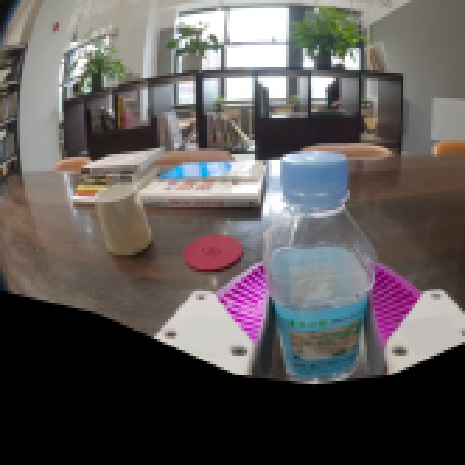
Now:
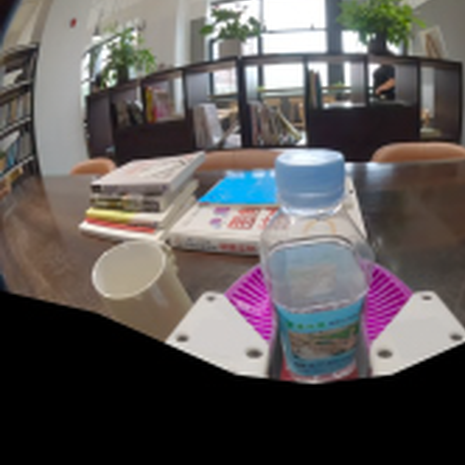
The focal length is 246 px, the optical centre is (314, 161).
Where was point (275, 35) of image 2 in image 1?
[238, 46]
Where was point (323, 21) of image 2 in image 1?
[285, 34]
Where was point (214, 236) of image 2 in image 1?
[166, 194]
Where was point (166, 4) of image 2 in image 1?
[138, 13]
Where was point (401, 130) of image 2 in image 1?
[342, 137]
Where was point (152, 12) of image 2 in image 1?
[124, 20]
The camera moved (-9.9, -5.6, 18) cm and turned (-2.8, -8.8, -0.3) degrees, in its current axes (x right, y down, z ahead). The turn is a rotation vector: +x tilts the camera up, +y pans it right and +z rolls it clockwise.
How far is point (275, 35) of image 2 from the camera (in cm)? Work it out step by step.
Match in image 1: (238, 46)
Lens distortion: too large to triangulate
Estimated depth: about 534.4 cm
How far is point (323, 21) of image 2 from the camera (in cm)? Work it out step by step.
Match in image 1: (285, 34)
Lens distortion: too large to triangulate
Estimated depth: about 530.1 cm
